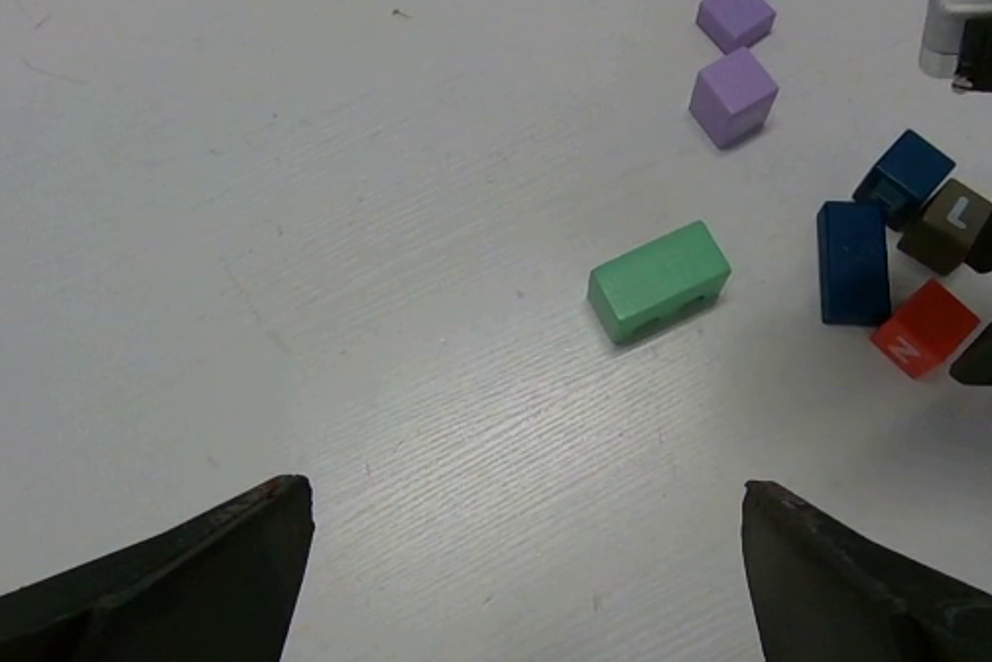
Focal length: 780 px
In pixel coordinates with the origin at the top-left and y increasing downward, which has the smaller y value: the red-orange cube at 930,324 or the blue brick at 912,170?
The blue brick.
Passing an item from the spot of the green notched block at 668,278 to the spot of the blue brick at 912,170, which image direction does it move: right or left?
Right.
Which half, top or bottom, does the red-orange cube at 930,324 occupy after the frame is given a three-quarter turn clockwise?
Top.
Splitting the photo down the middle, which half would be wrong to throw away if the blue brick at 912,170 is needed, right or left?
Right.
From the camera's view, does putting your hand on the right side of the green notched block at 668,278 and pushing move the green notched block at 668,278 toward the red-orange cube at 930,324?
No.
